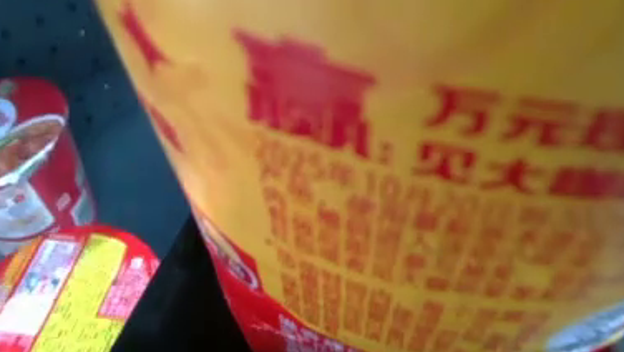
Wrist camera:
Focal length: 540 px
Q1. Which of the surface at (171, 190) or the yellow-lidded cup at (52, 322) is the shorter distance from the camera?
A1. the yellow-lidded cup at (52, 322)

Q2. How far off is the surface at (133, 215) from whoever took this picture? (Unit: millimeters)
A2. 395 mm

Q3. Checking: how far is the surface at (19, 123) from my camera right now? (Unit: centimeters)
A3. 25.8 cm

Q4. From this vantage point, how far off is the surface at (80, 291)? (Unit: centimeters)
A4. 17.0 cm

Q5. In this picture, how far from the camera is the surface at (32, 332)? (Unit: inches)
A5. 6.4 in

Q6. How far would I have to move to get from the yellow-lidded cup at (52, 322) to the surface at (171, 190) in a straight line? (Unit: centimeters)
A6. 25.5 cm

